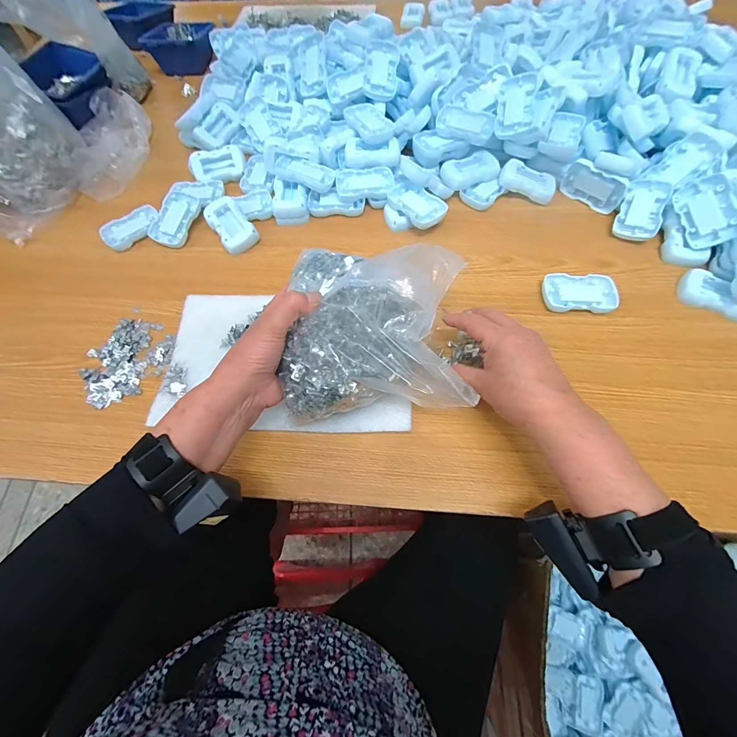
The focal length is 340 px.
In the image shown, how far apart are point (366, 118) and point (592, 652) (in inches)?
43.13

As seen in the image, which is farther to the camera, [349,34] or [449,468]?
[349,34]

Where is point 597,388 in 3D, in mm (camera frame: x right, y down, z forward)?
(271, 24, 402)

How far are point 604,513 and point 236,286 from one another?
0.480 m

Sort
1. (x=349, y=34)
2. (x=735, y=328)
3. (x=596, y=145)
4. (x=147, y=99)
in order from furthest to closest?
(x=147, y=99), (x=349, y=34), (x=596, y=145), (x=735, y=328)

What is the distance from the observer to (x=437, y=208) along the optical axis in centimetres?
49.9

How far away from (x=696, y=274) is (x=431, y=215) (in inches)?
14.15

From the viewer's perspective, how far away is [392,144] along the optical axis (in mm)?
536

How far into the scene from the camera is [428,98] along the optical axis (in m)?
0.547

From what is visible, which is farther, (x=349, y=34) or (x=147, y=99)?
(x=147, y=99)

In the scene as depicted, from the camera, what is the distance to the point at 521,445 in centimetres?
37.1

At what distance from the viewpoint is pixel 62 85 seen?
26.98 inches

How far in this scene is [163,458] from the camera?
27.2cm

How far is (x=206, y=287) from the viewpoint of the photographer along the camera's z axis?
498mm

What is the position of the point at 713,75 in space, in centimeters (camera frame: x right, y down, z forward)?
(54.3, -46.1, 53.3)

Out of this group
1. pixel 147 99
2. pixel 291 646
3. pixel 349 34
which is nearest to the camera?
pixel 291 646

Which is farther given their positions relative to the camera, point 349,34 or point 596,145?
point 349,34

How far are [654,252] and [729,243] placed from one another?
75 mm

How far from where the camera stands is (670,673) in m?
0.229

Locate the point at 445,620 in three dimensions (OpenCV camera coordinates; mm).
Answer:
(112, 370, 499)

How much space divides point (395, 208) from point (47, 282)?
1.832ft

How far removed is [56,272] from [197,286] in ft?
0.797

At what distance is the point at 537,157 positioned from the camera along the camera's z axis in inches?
21.16
